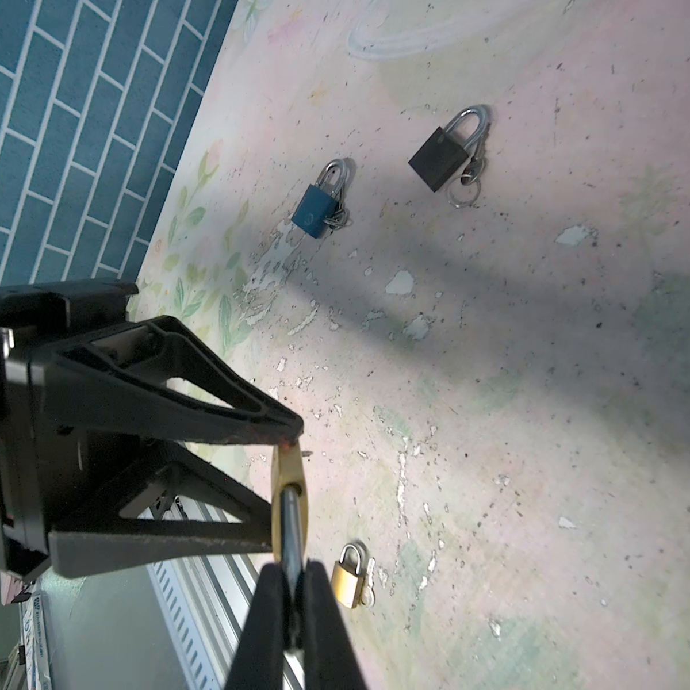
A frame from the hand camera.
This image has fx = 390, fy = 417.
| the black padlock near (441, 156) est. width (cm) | 3.1 |
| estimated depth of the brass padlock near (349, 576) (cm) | 25.5 |
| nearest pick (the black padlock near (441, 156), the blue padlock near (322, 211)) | black padlock |
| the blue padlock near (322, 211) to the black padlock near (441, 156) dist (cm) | 10.3 |
